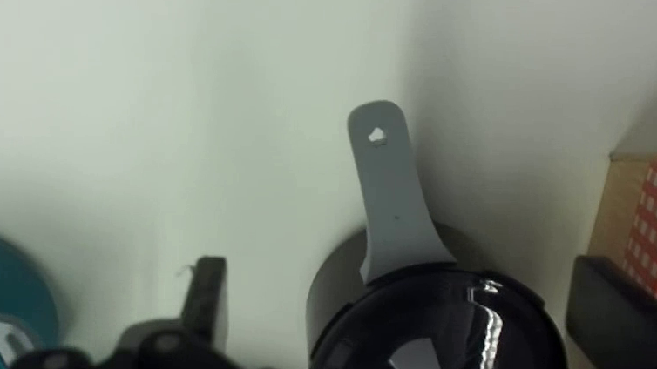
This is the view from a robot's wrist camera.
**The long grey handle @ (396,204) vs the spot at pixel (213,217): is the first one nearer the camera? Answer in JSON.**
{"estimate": true}

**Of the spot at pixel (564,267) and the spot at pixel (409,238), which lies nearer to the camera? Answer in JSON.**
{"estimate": "spot at pixel (409,238)"}

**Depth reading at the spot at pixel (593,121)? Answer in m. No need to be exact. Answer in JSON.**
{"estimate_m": 0.34}

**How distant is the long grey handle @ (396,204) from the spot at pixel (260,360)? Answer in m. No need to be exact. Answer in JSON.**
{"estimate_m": 0.15}

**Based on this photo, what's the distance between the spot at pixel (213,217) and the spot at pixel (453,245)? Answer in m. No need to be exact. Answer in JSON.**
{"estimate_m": 0.13}

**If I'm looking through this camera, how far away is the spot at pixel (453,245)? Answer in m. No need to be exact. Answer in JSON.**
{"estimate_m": 0.34}

